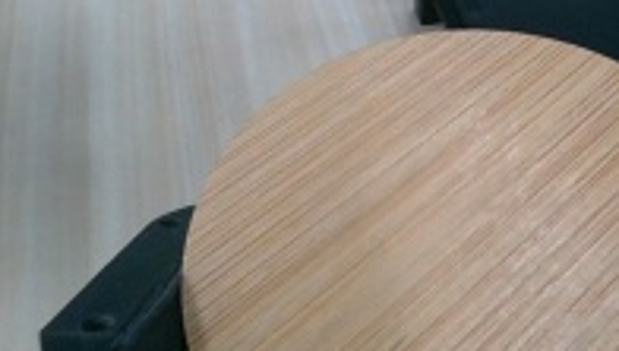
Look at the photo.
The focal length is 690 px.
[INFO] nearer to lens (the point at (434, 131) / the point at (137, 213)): point at (434, 131)
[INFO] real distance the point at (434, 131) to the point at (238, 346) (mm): 37
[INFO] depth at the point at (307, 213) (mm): 87
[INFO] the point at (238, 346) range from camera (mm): 79
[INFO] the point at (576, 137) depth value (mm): 88
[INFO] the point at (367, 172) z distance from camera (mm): 89
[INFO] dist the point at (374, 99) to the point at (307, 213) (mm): 19
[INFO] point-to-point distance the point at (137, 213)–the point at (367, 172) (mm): 232
